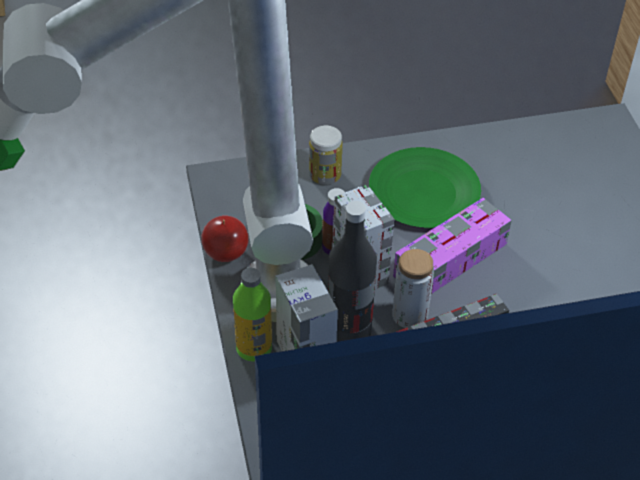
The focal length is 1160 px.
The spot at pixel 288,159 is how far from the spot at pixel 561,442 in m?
About 0.58 metres.
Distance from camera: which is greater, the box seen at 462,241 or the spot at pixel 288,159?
That's the box seen at 462,241.
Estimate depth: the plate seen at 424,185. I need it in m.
Around 2.20 metres.
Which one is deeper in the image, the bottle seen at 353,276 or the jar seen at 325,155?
I think the jar.
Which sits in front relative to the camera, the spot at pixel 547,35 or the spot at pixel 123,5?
The spot at pixel 123,5 sits closer.
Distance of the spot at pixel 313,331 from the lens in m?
I'd estimate 1.80 metres.
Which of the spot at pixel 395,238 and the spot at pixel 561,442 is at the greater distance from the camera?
Probably the spot at pixel 395,238.
